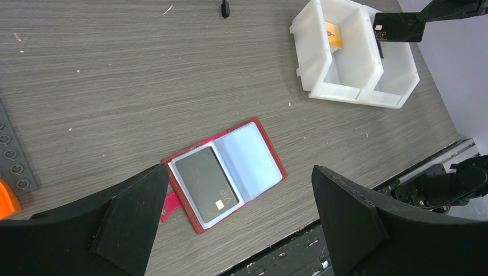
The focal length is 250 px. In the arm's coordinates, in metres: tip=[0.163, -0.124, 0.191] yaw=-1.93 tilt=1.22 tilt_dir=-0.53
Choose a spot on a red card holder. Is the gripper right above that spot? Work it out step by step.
Red card holder: at (176, 200)
Going straight down, the gripper lands at: (178, 194)
Gap right in the image ≈ 0.000 m
Gap up in the image ≈ -0.008 m
Image right, in the arm's axes = (cos(yaw), sin(yaw)) = (cos(-1.93), sin(-1.93)) = (-0.352, -0.936)
Image up, in the arm's axes = (-sin(yaw), cos(yaw)) = (0.936, -0.352)
Move = gap right × image right + gap up × image up = 0.000 × (-0.352, -0.936) + (-0.008) × (0.936, -0.352) = (-0.007, 0.003) m
Target = tip + move = (0.163, -0.124) + (-0.007, 0.003) = (0.156, -0.121) m
Distance to move = √((-0.007)² + 0.003²) = 0.008 m
Lined up (within 0.02 m)? 0.008 < 0.02, so yes
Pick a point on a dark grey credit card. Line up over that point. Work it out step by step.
Dark grey credit card: at (198, 167)
Going straight down, the gripper lands at: (178, 194)
Gap right in the image ≈ 0.023 m
Gap up in the image ≈ 0.035 m
Image right, in the arm's axes = (cos(yaw), sin(yaw)) = (cos(-1.93), sin(-1.93)) = (-0.352, -0.936)
Image up, in the arm's axes = (-sin(yaw), cos(yaw)) = (0.936, -0.352)
Move = gap right × image right + gap up × image up = 0.023 × (-0.352, -0.936) + 0.035 × (0.936, -0.352) = (0.025, -0.034) m
Target = tip + move = (0.163, -0.124) + (0.025, -0.034) = (0.188, -0.158) m
Distance to move = √(0.025² + (-0.034)²) = 0.042 m
Lined up before moving (within 0.02 m)? 0.042 ≥ 0.02, so no
